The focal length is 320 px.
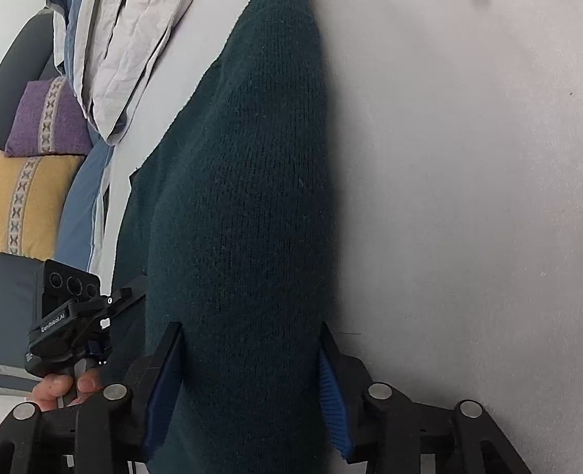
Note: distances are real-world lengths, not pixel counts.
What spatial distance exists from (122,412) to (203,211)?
72mm

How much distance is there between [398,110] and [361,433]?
110 mm

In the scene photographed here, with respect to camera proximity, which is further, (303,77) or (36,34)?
(36,34)

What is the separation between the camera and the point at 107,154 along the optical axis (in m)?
0.800

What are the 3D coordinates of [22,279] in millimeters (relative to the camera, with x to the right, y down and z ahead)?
(-1044, 162, 931)

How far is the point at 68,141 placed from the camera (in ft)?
3.179

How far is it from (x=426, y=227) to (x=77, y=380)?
0.330m

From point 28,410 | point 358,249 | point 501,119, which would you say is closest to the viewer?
point 28,410

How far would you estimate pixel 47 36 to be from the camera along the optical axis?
41.68 inches

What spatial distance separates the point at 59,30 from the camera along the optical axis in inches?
22.33

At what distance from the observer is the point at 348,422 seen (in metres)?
0.073

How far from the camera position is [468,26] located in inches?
3.46

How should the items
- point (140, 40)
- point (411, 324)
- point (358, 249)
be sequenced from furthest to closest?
point (140, 40) > point (358, 249) > point (411, 324)

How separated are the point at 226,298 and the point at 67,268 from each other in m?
0.311

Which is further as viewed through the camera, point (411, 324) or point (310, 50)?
point (310, 50)

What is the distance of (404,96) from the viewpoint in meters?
0.112

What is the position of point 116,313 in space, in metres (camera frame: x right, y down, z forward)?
(-0.163, 0.072, 0.265)

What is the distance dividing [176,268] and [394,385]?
0.090 metres

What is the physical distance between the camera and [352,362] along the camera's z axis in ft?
0.320

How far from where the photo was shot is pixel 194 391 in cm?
10.6

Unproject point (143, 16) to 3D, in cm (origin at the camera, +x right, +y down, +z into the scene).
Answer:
(-24.4, -39.8, 42.8)

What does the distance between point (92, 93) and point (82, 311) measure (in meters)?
0.638

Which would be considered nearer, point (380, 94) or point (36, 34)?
point (380, 94)
